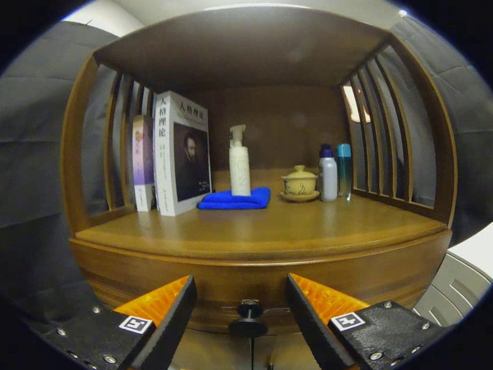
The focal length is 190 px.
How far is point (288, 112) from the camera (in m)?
0.475
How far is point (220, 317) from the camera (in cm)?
17.9
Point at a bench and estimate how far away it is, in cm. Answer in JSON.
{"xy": [268, 230], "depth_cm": 23.2}
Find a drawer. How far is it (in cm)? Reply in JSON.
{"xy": [262, 298], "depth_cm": 16.8}
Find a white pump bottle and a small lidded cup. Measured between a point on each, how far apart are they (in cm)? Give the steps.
White pump bottle: pixel (239, 161), depth ≈ 40.6 cm
Small lidded cup: pixel (299, 183), depth ≈ 37.5 cm
Gap across the image ≈ 13.5 cm
Depth gap = 40.6 − 37.5 = 3.1 cm
Total distance = √(gap across the image² + depth gap²) = √(13.5² + 3.1²) = 13.9 cm
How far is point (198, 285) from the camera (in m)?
0.174
